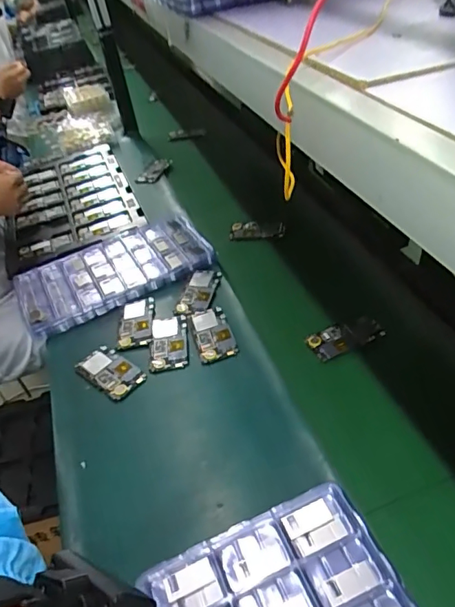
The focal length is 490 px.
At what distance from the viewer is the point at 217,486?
0.605 metres

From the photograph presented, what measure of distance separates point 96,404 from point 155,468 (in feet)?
0.517

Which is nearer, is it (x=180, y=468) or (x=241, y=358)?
(x=180, y=468)

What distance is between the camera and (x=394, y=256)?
0.878 meters

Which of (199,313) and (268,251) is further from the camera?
(268,251)

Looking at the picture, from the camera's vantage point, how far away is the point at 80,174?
112.1cm

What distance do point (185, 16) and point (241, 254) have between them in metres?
0.494

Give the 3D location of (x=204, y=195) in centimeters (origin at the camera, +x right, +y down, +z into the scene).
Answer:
(-4.9, -22.8, 105.5)

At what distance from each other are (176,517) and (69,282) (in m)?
0.487

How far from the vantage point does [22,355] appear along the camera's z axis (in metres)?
1.081

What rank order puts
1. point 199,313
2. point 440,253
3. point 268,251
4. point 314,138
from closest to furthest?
point 440,253 → point 314,138 → point 199,313 → point 268,251

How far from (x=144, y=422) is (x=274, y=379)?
0.198m

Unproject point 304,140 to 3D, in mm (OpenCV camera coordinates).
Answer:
(54, -114, 348)

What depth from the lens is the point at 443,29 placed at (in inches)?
15.28

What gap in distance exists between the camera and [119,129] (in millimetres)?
1182

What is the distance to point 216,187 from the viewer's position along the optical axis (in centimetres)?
105.5

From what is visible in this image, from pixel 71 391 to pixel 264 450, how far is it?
32.9 cm

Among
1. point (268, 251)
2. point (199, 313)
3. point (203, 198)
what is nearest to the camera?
point (199, 313)

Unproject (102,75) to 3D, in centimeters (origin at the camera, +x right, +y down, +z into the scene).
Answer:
(-30.3, -55.3, 124.6)

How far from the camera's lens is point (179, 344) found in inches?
31.13

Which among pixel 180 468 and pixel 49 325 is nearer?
pixel 180 468

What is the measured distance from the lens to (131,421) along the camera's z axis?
0.704 m

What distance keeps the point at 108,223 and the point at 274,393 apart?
1.762 ft
